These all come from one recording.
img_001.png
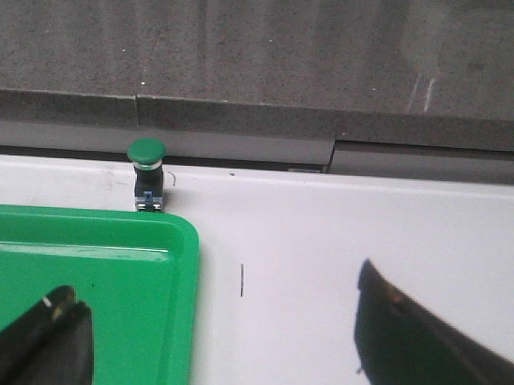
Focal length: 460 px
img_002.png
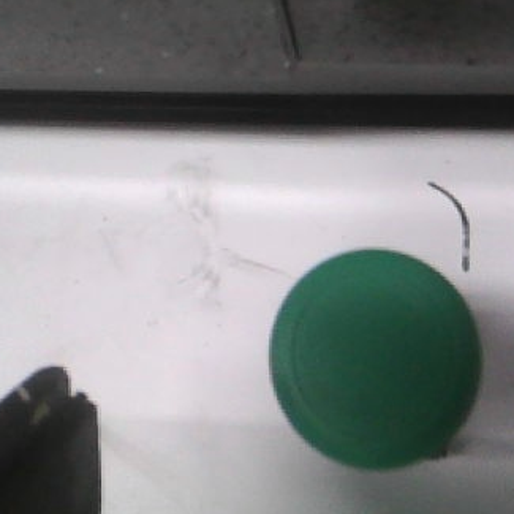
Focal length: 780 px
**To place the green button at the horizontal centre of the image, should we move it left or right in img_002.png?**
left

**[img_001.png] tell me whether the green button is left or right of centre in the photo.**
left

